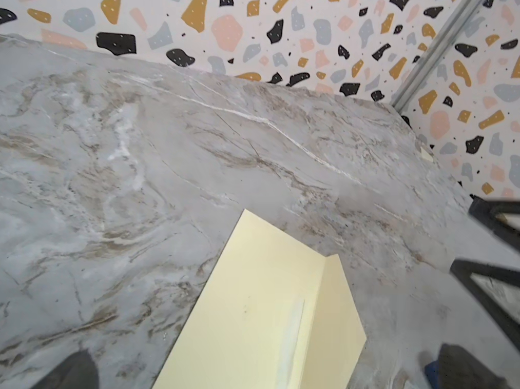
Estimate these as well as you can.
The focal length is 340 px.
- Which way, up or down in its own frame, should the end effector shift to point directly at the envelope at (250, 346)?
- Go down.
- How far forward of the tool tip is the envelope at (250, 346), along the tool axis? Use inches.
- 5.7 inches more.
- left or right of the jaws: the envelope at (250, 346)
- Going by the photo, left.
